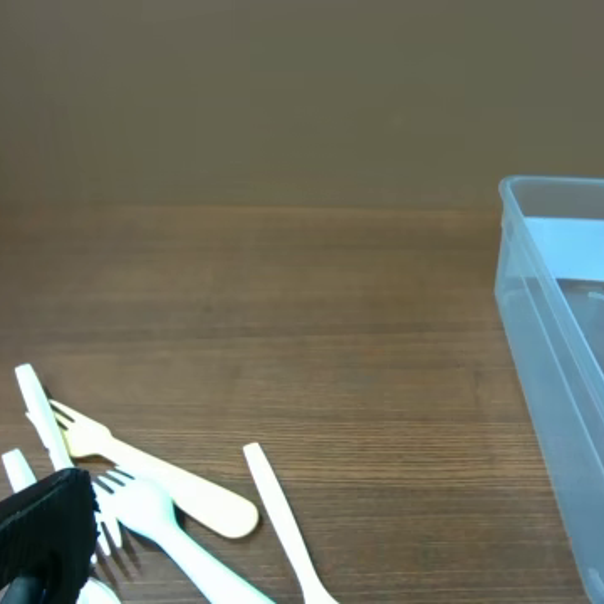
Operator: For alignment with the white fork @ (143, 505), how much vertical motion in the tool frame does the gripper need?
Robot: Go 5.3 in down.
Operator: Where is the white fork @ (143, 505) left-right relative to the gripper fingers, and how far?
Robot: It comes to 4.1 in to the left.
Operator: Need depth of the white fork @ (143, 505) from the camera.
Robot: 10.5 in or so.
